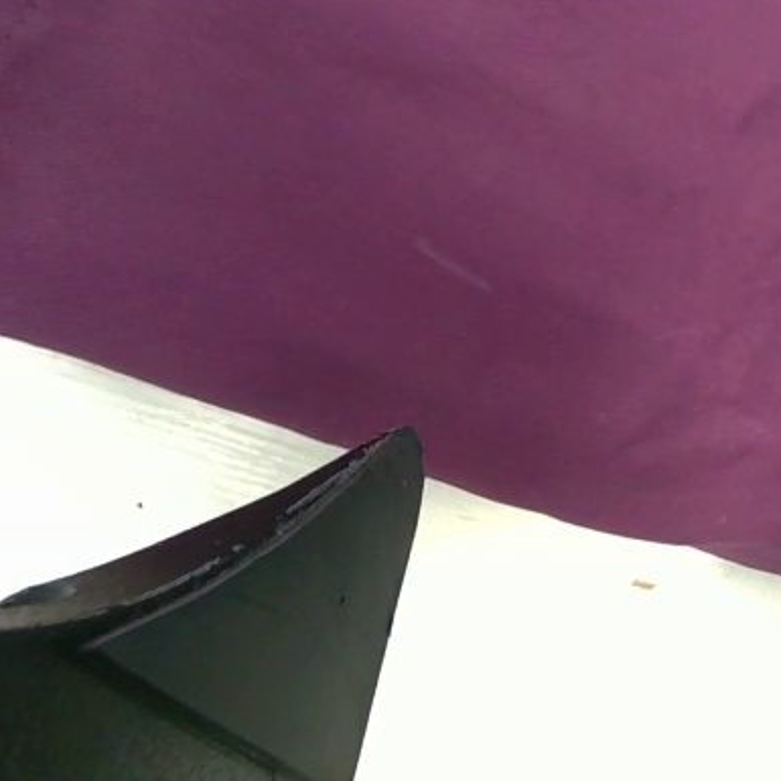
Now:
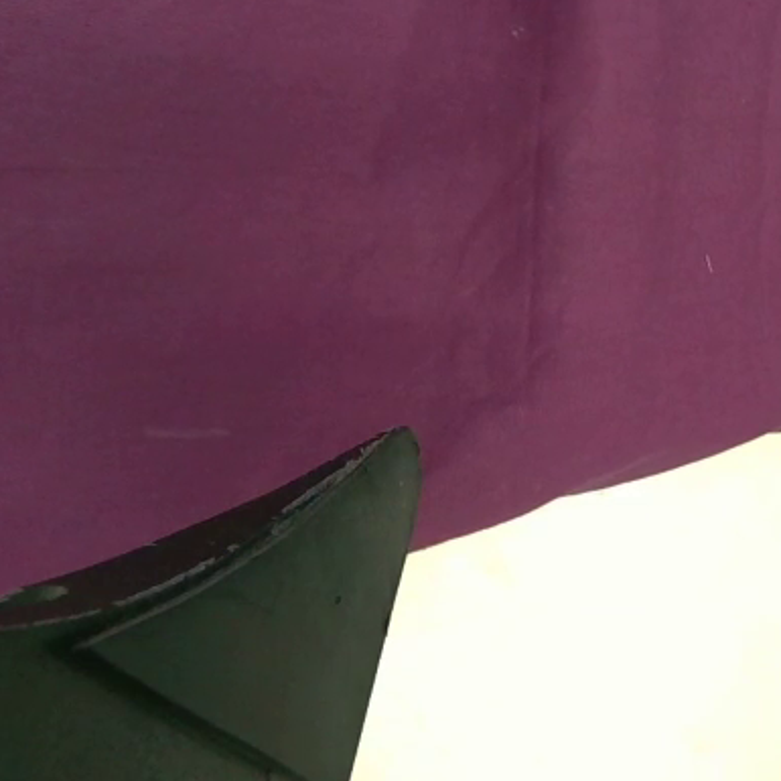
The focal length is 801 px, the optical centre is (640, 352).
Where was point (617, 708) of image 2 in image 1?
out of view
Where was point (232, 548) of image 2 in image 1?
on the gripper
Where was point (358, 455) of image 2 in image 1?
on the gripper
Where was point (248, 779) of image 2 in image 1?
on the gripper
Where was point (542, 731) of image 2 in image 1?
out of view
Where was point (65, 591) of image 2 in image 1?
on the gripper
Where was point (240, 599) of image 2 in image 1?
on the gripper
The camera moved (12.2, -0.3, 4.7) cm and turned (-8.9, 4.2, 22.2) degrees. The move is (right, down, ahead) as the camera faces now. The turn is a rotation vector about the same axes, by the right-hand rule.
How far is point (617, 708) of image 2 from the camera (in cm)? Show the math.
Same point in image 1: out of view, so can't triangulate
Depth ≈ 37.3 cm
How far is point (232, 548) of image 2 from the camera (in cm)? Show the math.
Same point in image 1: it moves with the camera, so can't triangulate
Depth ≈ 8.8 cm
